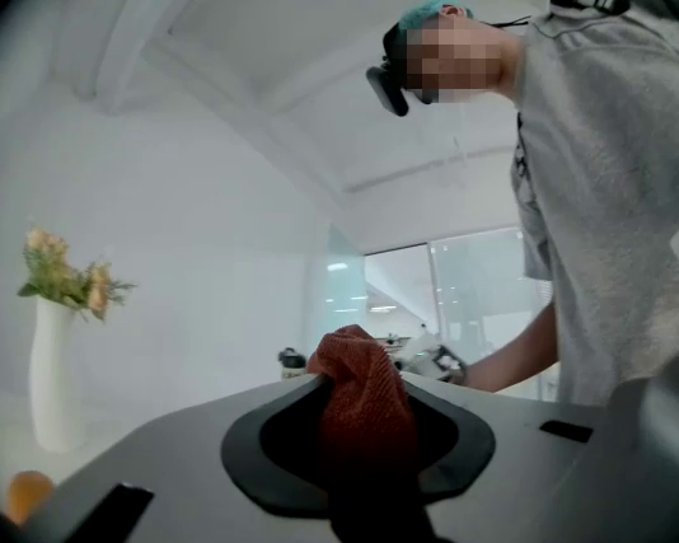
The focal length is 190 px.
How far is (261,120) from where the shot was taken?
1.28 m

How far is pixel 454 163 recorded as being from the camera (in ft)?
6.20

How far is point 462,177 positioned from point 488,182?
308 mm

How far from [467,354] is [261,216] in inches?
88.76

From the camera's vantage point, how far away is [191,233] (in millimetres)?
853

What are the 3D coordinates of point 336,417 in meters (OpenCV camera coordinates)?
(-0.002, 0.059, 0.066)

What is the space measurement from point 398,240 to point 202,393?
219.6cm

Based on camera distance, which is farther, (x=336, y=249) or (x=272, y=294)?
(x=336, y=249)

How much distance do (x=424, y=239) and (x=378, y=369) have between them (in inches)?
86.55

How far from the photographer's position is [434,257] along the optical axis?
1.98 metres

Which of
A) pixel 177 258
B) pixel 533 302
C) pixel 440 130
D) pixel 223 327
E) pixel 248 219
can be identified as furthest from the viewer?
pixel 440 130

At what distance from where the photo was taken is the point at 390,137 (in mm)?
1839

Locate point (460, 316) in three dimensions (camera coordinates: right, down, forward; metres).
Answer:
(1.261, 0.463, 1.756)

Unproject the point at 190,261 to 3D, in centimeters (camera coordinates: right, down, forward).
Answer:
(-74.4, -5.5, 84.0)

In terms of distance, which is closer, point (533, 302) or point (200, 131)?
point (200, 131)

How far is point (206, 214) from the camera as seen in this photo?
92.7 centimetres

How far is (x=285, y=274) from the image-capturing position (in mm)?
1354

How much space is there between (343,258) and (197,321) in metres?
1.46

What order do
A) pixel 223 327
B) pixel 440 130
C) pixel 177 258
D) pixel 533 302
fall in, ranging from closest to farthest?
pixel 177 258, pixel 223 327, pixel 533 302, pixel 440 130

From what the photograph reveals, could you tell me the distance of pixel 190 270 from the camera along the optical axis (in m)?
0.83

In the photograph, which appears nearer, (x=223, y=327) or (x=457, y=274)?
(x=223, y=327)

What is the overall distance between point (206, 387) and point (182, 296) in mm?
470

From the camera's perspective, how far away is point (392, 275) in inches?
97.19
